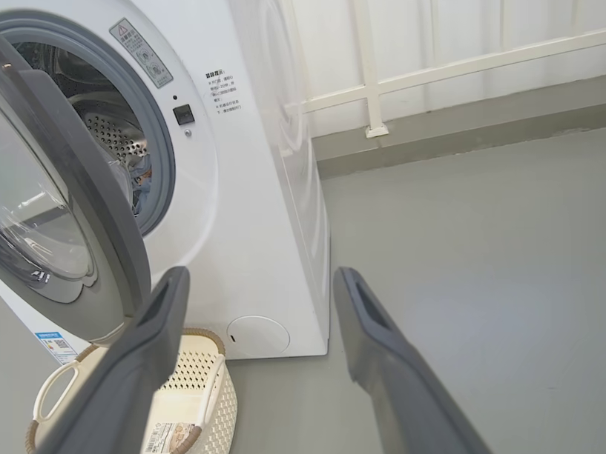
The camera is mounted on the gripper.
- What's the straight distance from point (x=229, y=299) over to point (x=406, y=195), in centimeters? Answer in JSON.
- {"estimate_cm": 64.5}
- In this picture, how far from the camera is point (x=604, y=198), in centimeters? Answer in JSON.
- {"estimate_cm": 83.4}
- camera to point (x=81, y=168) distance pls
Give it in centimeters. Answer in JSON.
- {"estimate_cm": 24.2}
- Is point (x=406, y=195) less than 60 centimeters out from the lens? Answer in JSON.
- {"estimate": false}
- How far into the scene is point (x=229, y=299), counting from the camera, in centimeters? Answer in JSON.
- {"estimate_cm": 55.4}
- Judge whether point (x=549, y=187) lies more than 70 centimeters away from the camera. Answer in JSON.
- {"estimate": true}
